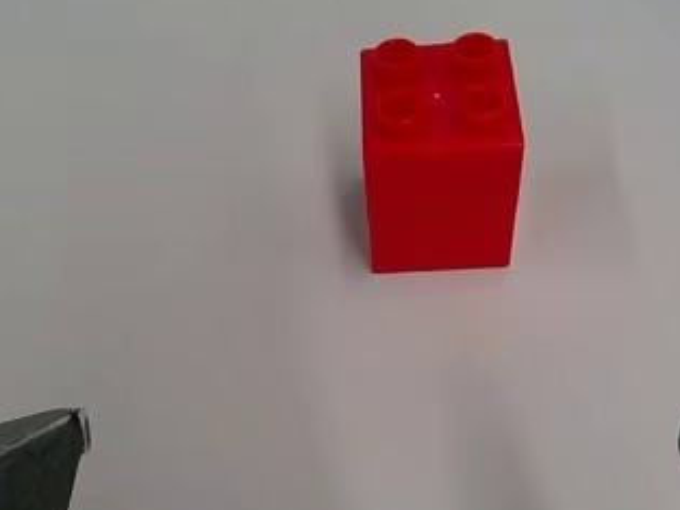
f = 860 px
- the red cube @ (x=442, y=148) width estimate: 3.0 centimetres
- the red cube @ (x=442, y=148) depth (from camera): 16.2 centimetres
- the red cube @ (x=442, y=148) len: 4.6 centimetres
